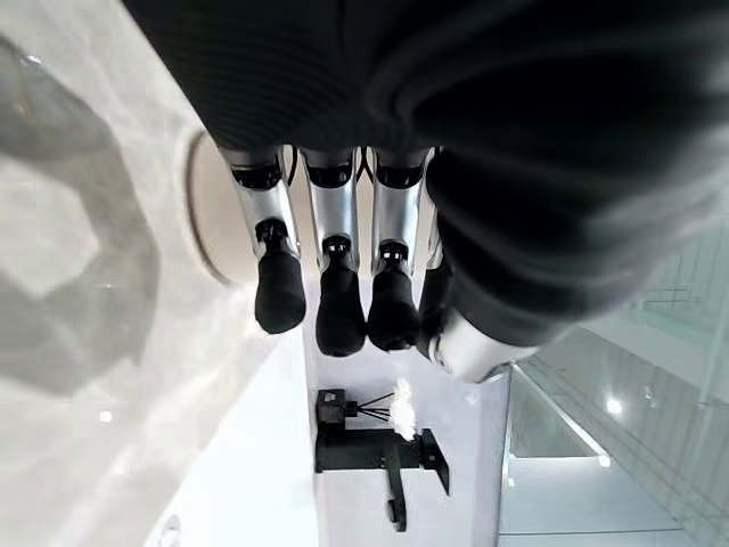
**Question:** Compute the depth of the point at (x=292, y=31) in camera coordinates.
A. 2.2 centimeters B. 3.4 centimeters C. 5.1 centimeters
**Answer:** C. 5.1 centimeters

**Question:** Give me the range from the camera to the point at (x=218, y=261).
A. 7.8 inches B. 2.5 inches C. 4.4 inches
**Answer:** A. 7.8 inches

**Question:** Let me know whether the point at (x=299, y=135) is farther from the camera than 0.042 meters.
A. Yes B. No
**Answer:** A. Yes

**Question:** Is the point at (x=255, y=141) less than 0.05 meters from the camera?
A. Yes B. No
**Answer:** B. No

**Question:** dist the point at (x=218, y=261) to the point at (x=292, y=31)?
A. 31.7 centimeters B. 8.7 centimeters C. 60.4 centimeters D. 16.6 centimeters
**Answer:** D. 16.6 centimeters

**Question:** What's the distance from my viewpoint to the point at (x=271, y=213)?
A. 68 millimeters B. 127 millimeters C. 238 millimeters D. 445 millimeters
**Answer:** B. 127 millimeters

